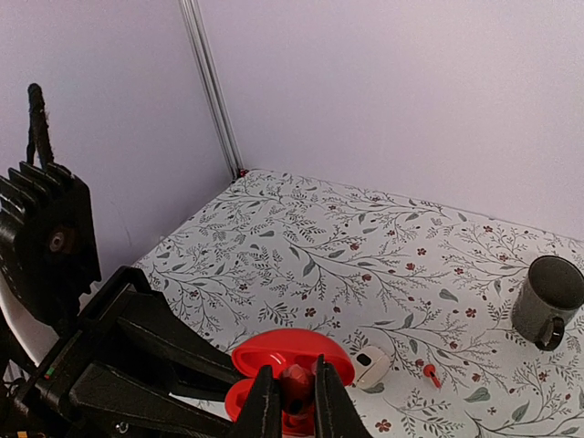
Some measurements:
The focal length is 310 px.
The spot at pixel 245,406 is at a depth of 0.067 metres.
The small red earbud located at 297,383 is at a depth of 0.078 metres.
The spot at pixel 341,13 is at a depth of 0.462 metres.
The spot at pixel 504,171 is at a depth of 0.451 metres.
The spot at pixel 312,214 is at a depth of 0.632 metres.
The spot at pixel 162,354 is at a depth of 0.121 metres.
